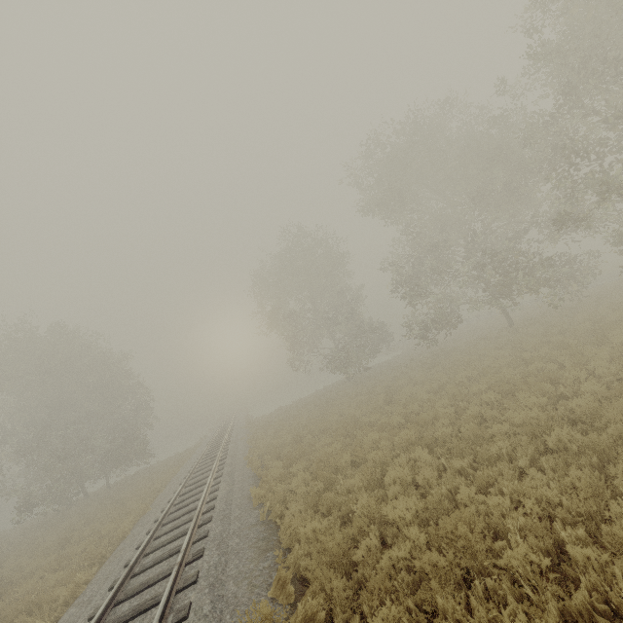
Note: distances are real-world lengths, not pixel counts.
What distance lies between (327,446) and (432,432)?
5.24m

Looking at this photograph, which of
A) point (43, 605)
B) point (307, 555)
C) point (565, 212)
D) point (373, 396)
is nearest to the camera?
point (307, 555)

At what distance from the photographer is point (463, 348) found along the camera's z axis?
78.2 feet

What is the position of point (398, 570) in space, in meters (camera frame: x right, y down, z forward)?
(1.48, 4.41, 5.29)

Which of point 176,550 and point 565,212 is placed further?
point 565,212

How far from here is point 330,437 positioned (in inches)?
598

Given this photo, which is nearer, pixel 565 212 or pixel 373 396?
pixel 565 212

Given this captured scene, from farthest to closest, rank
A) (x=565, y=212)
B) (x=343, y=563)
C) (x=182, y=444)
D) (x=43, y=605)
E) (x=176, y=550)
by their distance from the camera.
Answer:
(x=182, y=444), (x=565, y=212), (x=43, y=605), (x=176, y=550), (x=343, y=563)

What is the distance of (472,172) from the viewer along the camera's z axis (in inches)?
818

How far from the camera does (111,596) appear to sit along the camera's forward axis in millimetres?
6945

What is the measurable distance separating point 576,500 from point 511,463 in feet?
8.20

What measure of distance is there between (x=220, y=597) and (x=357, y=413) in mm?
11942

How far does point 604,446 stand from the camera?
5676 millimetres

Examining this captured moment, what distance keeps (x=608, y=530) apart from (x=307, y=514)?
6373 mm

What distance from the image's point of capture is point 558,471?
5.74 m

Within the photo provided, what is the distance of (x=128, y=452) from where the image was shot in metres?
28.5

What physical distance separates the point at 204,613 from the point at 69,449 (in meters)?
27.4

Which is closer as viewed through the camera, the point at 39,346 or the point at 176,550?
the point at 176,550

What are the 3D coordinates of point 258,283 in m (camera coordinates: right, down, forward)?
(-5.80, -3.03, 34.06)

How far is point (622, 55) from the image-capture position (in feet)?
42.9

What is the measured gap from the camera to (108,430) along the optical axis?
3097 cm

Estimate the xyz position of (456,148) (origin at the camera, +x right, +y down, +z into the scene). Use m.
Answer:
(9.74, -10.98, 20.98)

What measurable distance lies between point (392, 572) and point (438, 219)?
2407 cm
